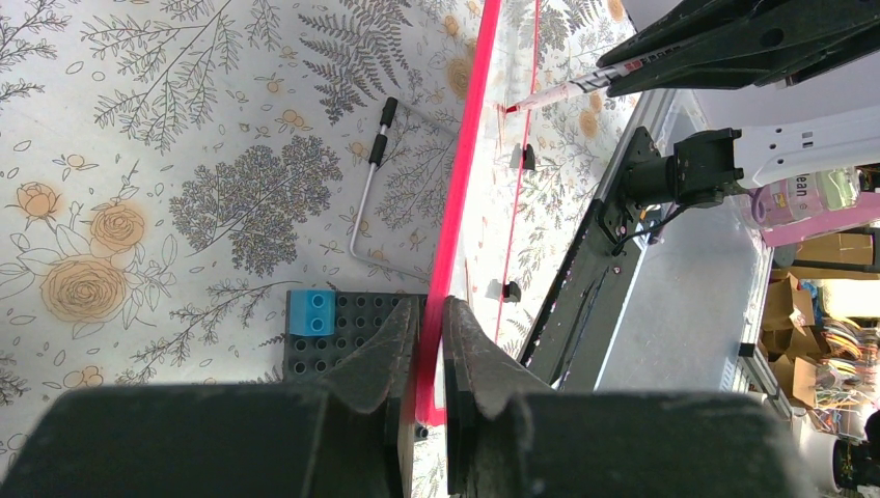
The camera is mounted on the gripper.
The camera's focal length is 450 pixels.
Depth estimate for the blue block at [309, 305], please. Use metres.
Somewhere near 0.315 m.
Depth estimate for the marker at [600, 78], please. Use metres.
Somewhere near 0.242 m.
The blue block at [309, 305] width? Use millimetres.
Approximately 33 mm.
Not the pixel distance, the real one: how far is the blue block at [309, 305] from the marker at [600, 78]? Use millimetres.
The distance is about 235 mm.
